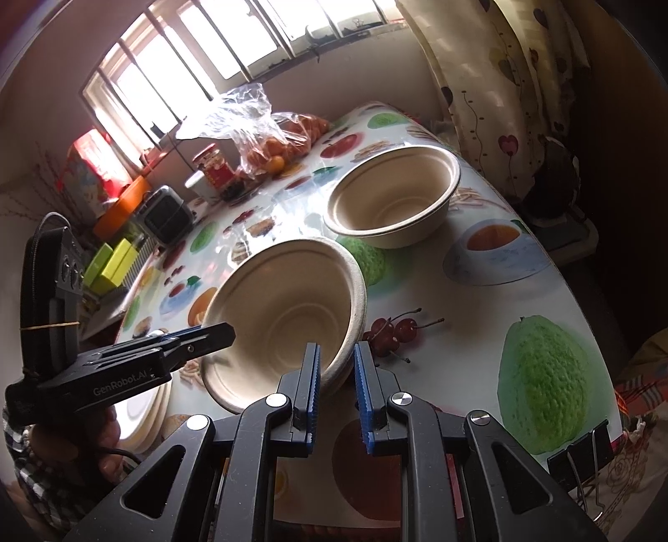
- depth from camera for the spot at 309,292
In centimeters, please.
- 20.3 centimeters
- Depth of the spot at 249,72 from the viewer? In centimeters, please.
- 52.7 centimeters
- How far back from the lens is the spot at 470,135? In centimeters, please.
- 38.5 centimeters
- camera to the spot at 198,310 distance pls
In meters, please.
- 0.324 meters
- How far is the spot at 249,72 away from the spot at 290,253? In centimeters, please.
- 70.8 centimeters
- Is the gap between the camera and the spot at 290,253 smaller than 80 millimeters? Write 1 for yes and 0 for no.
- 0
